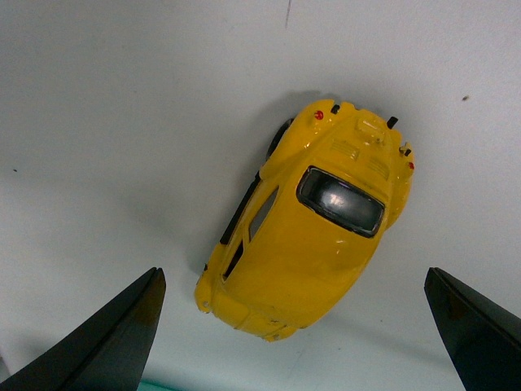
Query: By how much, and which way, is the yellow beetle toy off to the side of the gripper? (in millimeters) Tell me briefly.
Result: From here, 6 millimetres to the right.
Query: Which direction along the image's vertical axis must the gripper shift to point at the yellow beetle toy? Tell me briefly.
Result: Should be up.
